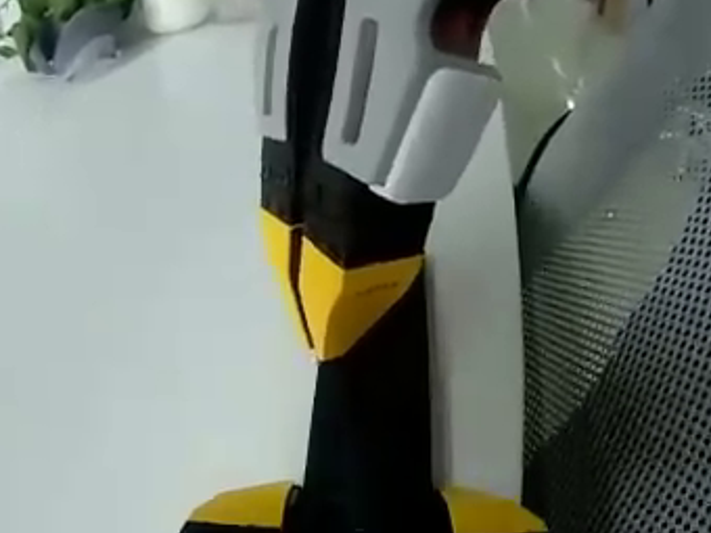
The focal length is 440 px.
line length pixel column 19, row 30 to pixel column 147, row 381 (centimetres): 65.6
closer to viewer pixel column 551, row 253 vs pixel column 147, row 381: pixel column 147, row 381
distance pixel column 90, row 270 to pixel column 139, row 111 (centimetres): 19.2
